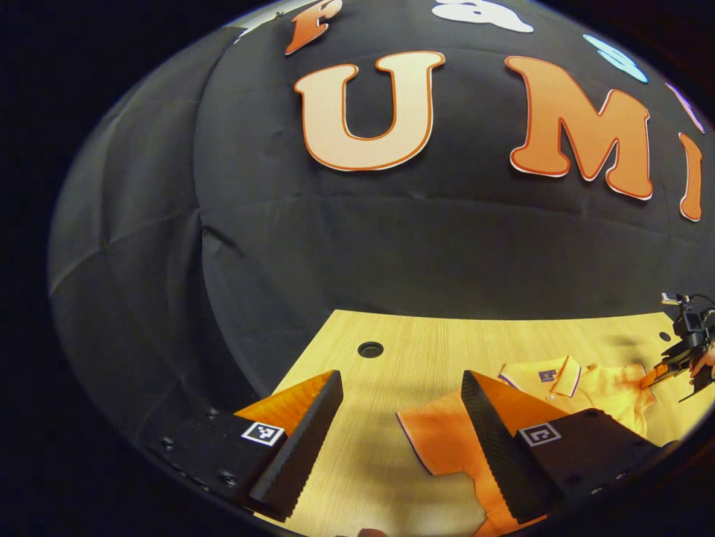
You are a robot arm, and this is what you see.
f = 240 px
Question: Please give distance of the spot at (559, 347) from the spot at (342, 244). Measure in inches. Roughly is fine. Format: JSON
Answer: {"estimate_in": 22}

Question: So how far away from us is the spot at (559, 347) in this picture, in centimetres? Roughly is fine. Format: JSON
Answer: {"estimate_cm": 35}

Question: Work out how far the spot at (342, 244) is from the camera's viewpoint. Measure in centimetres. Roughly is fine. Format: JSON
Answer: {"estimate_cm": 53}

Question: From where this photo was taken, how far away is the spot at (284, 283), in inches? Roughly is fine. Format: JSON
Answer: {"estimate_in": 23}

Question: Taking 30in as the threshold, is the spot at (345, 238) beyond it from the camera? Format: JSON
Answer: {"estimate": false}

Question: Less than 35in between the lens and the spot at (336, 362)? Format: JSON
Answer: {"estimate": true}

